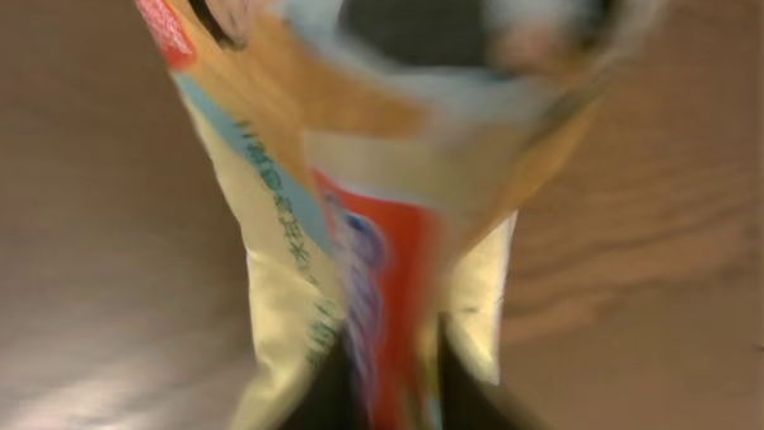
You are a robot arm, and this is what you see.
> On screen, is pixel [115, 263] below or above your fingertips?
above
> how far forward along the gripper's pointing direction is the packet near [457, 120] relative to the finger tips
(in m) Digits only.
0.148
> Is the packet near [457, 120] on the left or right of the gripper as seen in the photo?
right
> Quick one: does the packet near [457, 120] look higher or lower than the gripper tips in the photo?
higher
